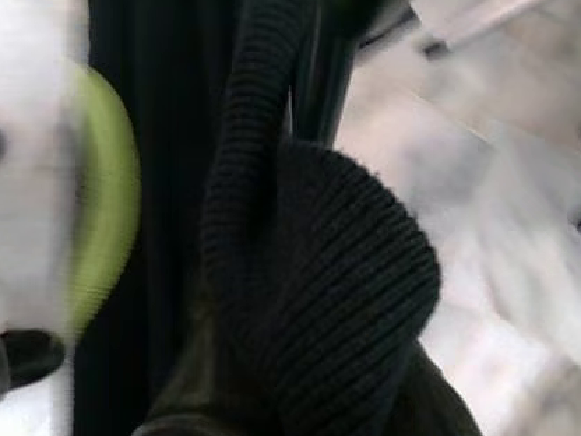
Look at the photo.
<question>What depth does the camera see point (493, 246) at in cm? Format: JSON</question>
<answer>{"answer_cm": 86.5}</answer>
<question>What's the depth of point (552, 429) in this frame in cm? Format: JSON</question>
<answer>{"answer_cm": 84.3}</answer>
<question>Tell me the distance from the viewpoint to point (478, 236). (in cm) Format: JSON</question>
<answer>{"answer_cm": 86.1}</answer>
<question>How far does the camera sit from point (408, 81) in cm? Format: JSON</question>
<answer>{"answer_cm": 86.7}</answer>
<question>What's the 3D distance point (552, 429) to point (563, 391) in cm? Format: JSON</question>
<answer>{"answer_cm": 5.7}</answer>
